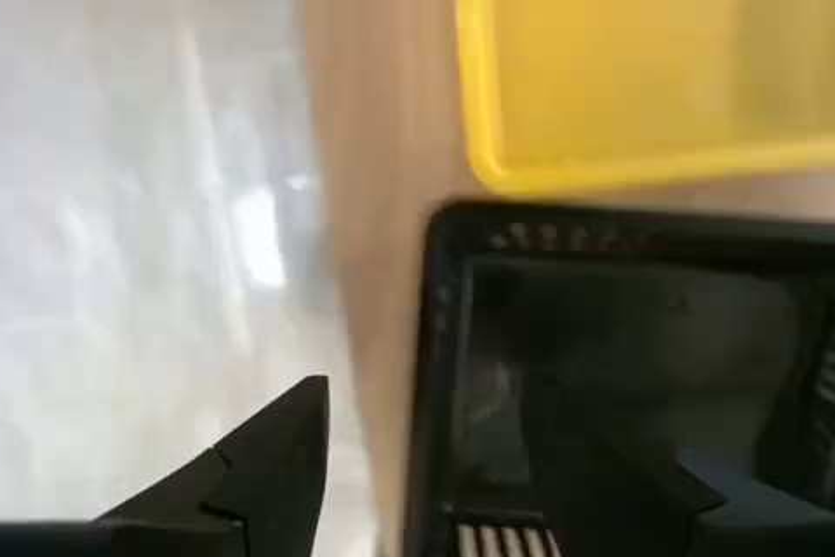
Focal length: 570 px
The yellow basket @ column 627, row 93 is the target; the vertical direction the black basket @ column 801, row 305 needs to travel in the image is up.
direction to move the yellow basket @ column 627, row 93 to reach the black basket @ column 801, row 305, left or right: right
